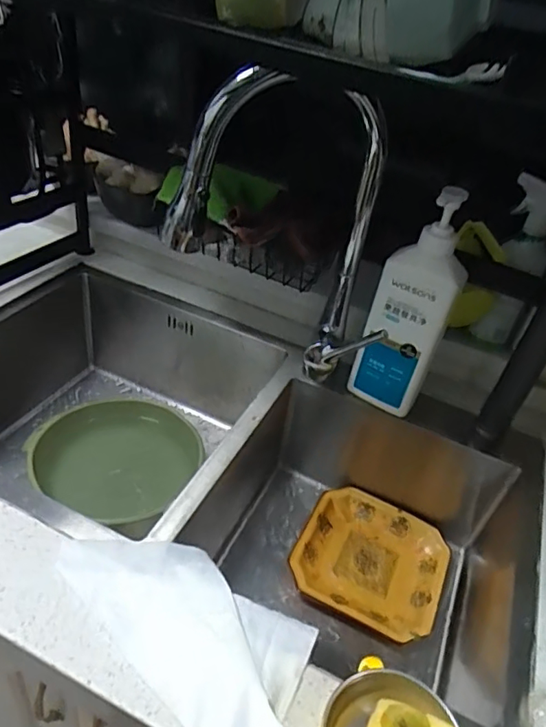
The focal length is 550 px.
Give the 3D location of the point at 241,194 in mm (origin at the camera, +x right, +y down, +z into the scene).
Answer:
(-41, -215, 698)

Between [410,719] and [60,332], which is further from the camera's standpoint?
[60,332]

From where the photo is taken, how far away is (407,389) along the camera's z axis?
0.700 m

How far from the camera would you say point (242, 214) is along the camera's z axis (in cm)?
67.4

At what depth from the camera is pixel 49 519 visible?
53.9cm

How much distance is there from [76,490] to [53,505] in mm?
221

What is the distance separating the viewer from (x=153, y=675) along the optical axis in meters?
0.441

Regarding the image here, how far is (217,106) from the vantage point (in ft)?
1.692

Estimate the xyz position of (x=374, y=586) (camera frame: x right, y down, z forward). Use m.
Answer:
(0.133, 0.292, 0.716)

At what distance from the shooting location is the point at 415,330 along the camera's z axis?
0.654 meters

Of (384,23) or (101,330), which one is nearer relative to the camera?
(384,23)

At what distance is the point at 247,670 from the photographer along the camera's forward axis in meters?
0.445

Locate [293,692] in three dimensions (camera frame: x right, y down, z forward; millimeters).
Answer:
(17, 269, 448)

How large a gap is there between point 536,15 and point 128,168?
0.577m

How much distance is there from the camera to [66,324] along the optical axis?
913 mm

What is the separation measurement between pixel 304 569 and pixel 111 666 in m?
0.316

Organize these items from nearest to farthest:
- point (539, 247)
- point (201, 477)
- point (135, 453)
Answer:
1. point (201, 477)
2. point (539, 247)
3. point (135, 453)

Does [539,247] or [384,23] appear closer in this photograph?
[384,23]

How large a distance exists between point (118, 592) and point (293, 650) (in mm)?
163

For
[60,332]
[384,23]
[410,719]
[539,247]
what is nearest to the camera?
[410,719]

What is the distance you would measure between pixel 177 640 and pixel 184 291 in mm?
575

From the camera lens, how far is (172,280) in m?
0.918

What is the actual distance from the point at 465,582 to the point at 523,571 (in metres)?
0.188
